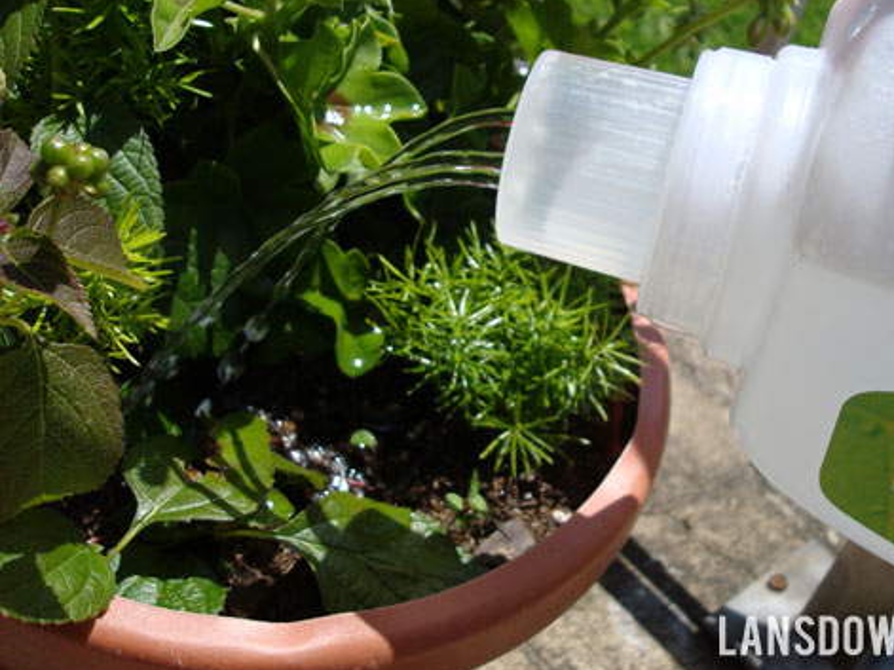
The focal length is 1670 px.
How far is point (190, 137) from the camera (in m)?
0.52
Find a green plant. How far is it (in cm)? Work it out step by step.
Location: (507, 344)
Opposite edges: (382, 274), (608, 401)
Size in pixels = sqrt((608 - 382)^2 + (401 - 274)^2) = 259 px
Actual size: about 8.3 cm
Depth = focal length * actual size / size in pixels = 1670 * 8.3 / 259 = 53.5 cm
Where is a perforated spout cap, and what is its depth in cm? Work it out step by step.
Location: (589, 162)
Opposite edges: (568, 260), (610, 63)
Size in pixels = sqrt((610 - 568)^2 + (260 - 63)^2) = 201 px
Actual size: about 5.0 cm
Depth = focal length * actual size / size in pixels = 1670 * 5.0 / 201 = 41.5 cm
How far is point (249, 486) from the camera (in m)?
0.49
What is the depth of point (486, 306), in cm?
53.3
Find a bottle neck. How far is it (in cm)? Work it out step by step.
Location: (733, 198)
Opposite edges: (699, 338), (767, 57)
Size in pixels = sqrt((767 - 699)^2 + (338 - 57)^2) = 289 px
Actual size: about 6.9 cm
Depth = focal length * actual size / size in pixels = 1670 * 6.9 / 289 = 39.9 cm
